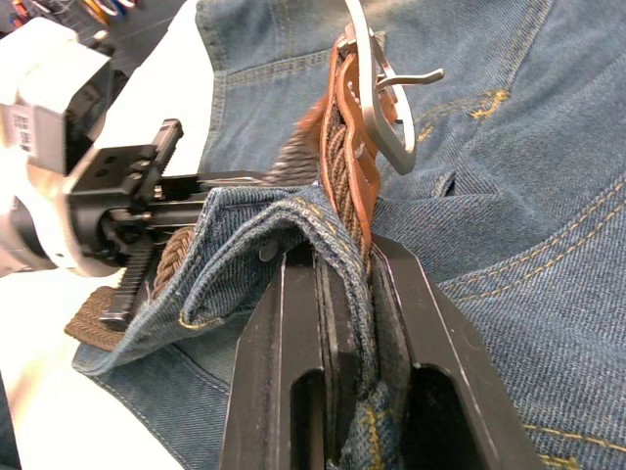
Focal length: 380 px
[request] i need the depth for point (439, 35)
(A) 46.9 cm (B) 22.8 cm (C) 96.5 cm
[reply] B
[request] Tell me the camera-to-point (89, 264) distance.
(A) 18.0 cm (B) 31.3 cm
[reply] A
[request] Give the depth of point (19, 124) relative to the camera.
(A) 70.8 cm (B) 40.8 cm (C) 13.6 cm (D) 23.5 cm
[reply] C
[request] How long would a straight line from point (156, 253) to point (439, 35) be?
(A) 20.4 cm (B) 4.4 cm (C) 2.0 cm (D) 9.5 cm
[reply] A
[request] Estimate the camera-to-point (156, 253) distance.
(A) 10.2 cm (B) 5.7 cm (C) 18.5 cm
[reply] C
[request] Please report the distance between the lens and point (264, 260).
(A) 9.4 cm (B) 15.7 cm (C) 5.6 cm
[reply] A
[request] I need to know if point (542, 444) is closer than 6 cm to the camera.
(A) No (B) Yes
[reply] A
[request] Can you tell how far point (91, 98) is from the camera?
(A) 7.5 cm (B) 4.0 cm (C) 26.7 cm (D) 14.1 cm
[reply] D
